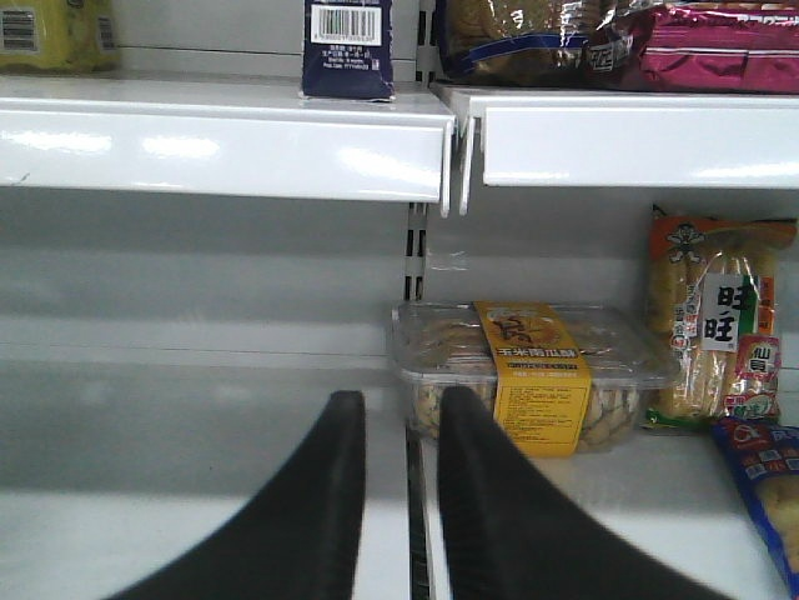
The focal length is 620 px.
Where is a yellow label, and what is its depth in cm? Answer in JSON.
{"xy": [531, 376], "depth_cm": 48.1}
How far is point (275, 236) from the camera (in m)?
0.614
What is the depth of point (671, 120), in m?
0.224
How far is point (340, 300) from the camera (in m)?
0.637
